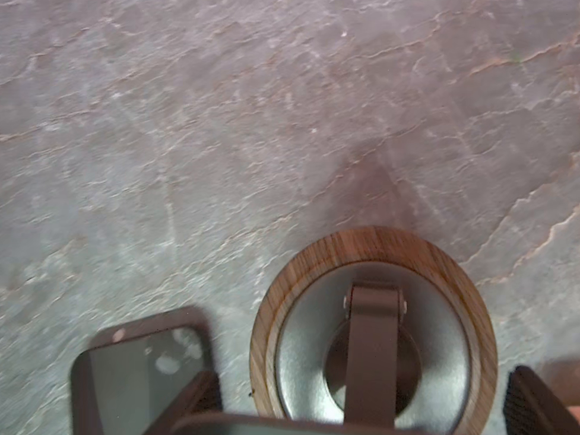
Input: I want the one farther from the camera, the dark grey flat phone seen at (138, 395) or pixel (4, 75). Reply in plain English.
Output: Pixel (4, 75).
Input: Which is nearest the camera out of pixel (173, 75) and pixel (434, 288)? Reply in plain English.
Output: Going with pixel (434, 288).
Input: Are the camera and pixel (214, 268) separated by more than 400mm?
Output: No.
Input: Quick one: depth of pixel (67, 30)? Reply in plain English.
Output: About 282mm from the camera.
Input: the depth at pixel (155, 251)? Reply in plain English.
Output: Approximately 246mm.
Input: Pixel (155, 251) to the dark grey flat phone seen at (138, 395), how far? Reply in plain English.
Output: My estimate is 68mm.
